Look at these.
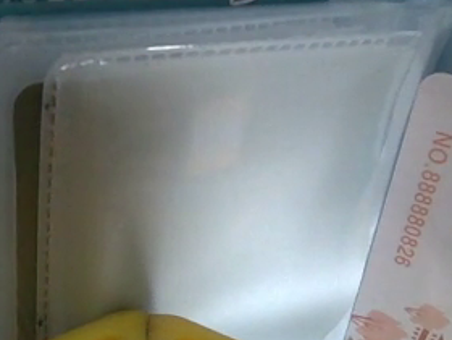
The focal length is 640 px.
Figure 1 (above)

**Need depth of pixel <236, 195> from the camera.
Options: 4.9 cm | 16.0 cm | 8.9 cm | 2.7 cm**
8.9 cm

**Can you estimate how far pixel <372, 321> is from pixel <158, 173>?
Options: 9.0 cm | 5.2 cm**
5.2 cm

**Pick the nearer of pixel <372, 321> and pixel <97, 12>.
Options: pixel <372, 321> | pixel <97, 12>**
pixel <97, 12>

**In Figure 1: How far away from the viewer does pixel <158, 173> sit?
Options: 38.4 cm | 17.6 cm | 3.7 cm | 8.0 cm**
8.0 cm

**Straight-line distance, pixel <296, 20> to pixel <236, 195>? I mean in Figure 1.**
2.5 cm

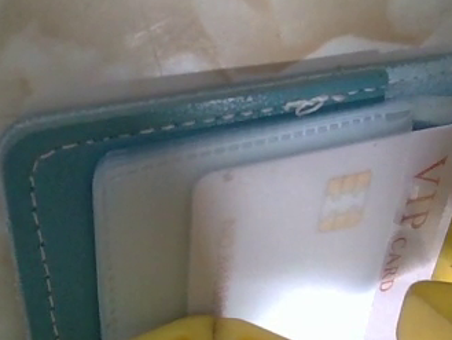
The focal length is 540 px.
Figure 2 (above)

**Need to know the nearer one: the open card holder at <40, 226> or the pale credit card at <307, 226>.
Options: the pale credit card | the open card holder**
the open card holder

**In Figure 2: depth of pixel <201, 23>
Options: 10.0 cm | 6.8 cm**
6.8 cm

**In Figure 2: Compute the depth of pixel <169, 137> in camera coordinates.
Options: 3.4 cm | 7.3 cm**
7.3 cm

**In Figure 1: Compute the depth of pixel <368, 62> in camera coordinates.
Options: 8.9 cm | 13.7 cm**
8.9 cm

